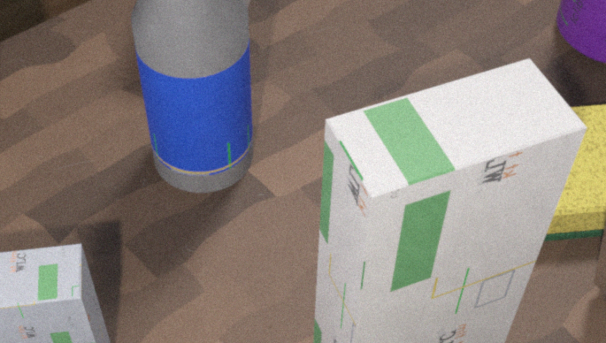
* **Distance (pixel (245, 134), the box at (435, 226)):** 0.195 metres.
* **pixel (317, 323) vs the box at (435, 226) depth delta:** 0.093 metres.
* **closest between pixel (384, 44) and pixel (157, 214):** Pixel (157, 214).
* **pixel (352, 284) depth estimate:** 0.349 metres.
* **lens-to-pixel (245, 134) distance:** 0.503 metres.
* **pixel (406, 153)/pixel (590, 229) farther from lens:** Pixel (590, 229).
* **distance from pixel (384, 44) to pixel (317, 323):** 0.236 metres.
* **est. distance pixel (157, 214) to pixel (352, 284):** 0.188 metres.
